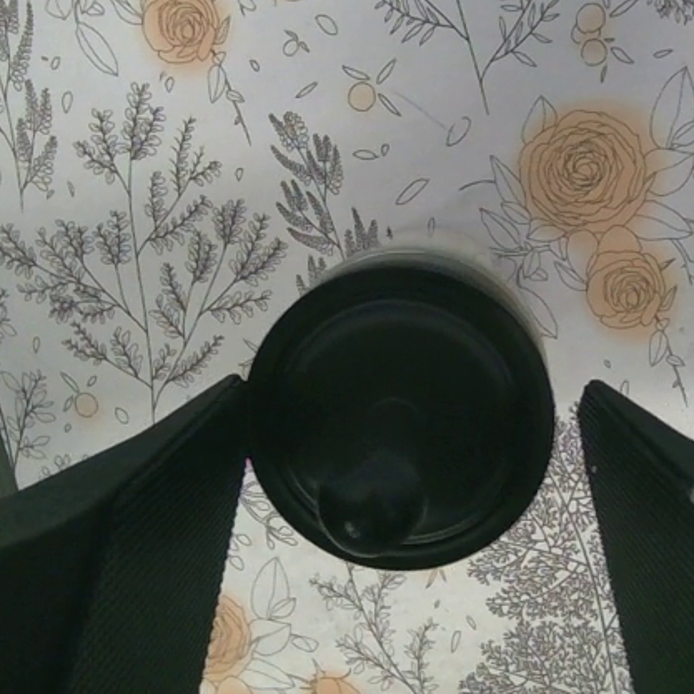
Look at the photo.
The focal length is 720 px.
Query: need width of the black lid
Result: 2.2 inches
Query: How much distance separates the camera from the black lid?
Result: 5.2 inches
